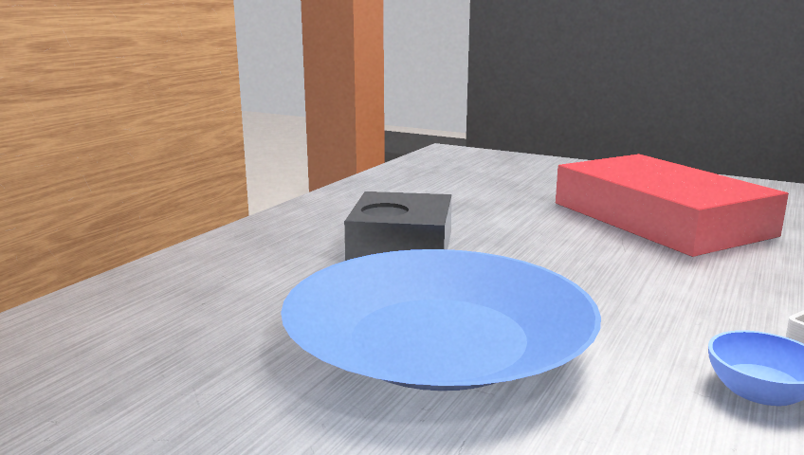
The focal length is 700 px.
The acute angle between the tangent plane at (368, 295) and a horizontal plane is 26°.
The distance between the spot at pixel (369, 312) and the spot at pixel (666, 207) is 10.4 inches.
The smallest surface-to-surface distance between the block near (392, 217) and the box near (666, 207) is 5.3 inches.
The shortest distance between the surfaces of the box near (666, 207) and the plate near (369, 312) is 6.1 inches.
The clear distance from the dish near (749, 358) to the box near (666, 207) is 6.4 inches.
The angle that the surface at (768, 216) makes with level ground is 90°.
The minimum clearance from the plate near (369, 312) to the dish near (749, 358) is 2.1 inches.
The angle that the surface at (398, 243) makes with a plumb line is 0°.
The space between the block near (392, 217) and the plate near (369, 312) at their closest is 1.0 inches.
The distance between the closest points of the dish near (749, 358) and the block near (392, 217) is 7.7 inches.
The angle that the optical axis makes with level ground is 18°.
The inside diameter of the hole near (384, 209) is 1.4 inches.
